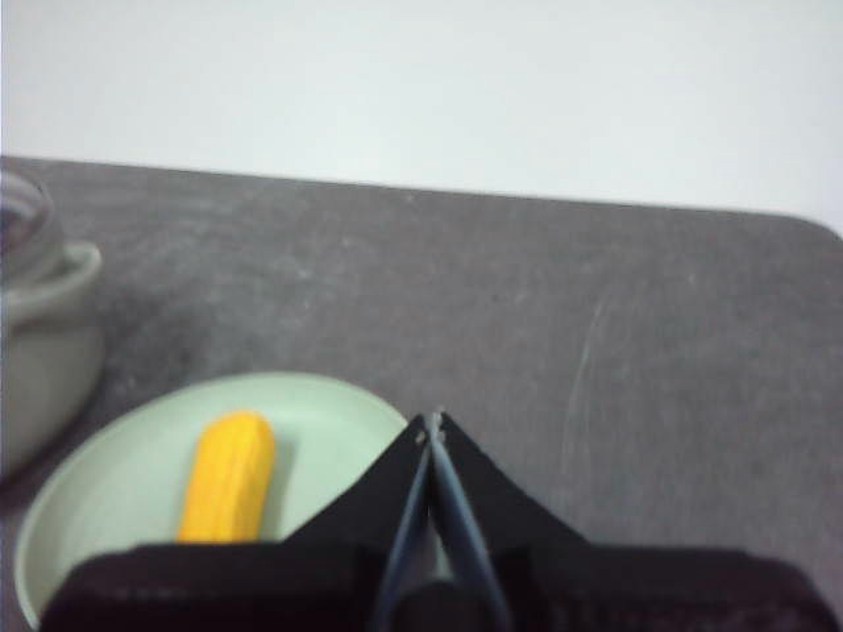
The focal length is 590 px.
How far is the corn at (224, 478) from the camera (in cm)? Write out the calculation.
Physical size ~ 3.9 cm
Endpoints: (192, 471), (267, 487)
Apparent size = sqrt((267 - 192)**2 + (487 - 471)**2) = 77 px
Distance from the camera = focal length * physical size / apparent size = 590 * 3.9 / 77 = 29.9 cm
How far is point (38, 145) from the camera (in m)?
0.884
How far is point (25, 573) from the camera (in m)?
0.267
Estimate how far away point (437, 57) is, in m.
0.719
